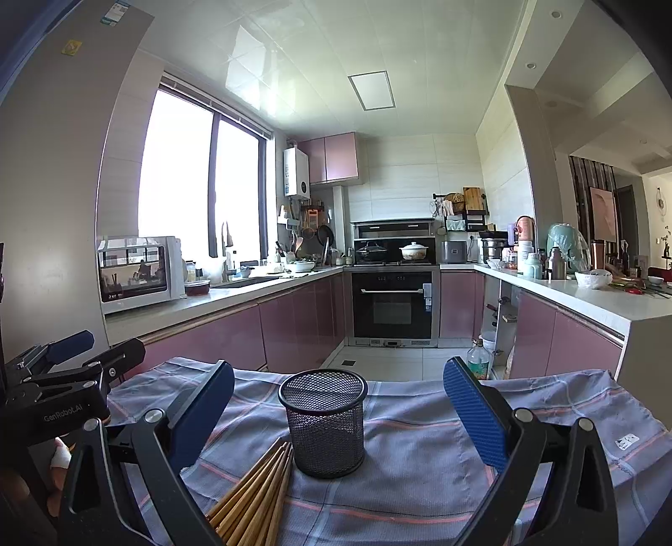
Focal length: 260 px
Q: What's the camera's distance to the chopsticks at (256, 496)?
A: approx. 18.0 cm
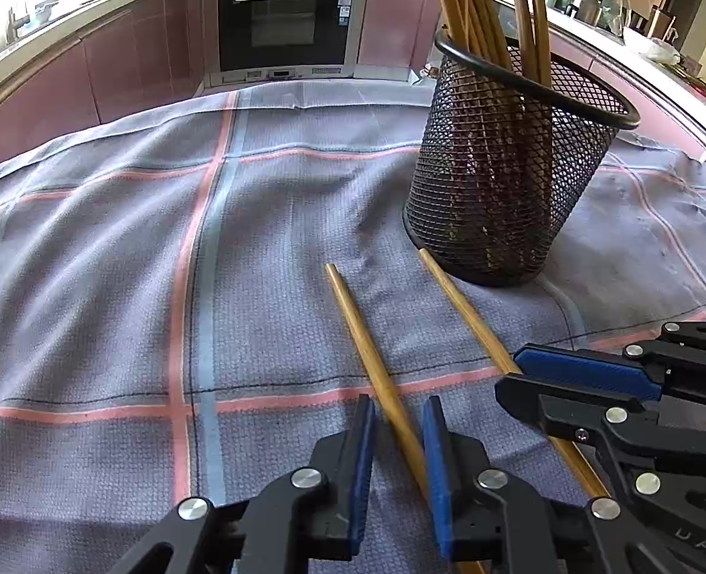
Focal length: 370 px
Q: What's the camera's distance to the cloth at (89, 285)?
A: approx. 14.0 cm
